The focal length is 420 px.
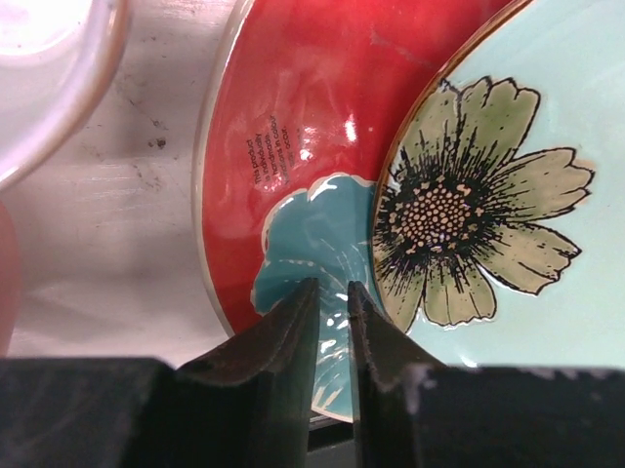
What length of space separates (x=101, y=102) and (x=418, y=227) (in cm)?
10.7

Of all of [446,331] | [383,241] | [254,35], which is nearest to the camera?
[254,35]

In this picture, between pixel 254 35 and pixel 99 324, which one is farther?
pixel 99 324

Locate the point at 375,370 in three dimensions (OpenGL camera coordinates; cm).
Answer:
(1.1, -2.2, -6.9)

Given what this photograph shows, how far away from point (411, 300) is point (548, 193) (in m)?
0.063

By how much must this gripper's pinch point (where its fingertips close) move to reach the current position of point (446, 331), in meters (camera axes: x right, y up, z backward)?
(0.048, -0.021, -0.021)

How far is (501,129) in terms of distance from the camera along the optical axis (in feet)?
0.434

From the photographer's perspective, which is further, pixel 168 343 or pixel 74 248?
pixel 168 343

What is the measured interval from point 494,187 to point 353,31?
0.229 ft

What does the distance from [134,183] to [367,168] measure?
2.94 inches

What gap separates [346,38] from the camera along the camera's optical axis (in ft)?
0.394

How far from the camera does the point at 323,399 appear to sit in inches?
6.33

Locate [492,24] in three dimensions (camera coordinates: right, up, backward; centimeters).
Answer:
(5.3, 6.2, -12.0)

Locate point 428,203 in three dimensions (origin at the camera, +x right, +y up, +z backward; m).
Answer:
(0.040, 0.011, -0.144)

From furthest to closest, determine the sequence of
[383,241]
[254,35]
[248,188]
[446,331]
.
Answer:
[446,331] > [383,241] > [248,188] > [254,35]

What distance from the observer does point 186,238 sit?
0.490 feet

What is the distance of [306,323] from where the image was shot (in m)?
0.110

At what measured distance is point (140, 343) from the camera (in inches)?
6.31

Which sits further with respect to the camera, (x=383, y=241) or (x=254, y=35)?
(x=383, y=241)

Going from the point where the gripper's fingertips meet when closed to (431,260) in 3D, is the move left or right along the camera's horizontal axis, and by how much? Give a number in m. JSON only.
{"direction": "right", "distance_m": 0.037}

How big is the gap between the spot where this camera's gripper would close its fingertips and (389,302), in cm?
2.6

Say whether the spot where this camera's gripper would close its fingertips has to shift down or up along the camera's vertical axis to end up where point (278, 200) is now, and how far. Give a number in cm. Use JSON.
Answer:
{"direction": "up", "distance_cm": 2.9}

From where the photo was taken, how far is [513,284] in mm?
160

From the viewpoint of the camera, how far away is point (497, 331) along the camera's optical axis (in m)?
0.172

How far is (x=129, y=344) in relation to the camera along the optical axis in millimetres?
159

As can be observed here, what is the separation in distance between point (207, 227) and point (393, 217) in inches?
2.46
